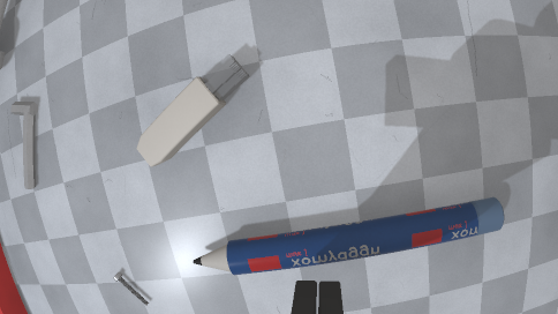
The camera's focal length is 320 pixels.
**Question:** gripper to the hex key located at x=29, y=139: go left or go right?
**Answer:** left

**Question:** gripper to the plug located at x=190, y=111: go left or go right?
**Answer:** left

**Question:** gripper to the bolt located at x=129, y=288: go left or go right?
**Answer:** left

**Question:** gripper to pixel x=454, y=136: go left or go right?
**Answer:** right

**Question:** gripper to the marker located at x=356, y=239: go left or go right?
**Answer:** right

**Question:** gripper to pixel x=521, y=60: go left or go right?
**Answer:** right

